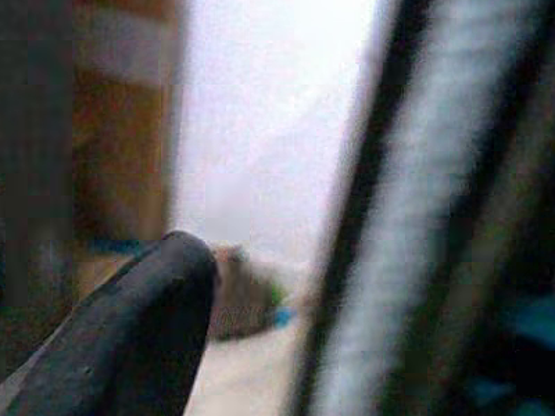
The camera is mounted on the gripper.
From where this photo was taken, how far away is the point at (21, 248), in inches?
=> ~35.9 inches.
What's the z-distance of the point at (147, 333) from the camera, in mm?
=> ~73 millimeters.
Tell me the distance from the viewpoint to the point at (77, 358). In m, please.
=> ~0.065 meters.
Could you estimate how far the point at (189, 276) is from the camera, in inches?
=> ~3.5 inches.
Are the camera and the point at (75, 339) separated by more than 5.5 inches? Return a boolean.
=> False
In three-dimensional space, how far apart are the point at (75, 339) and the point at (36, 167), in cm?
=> ~90.1 centimeters.
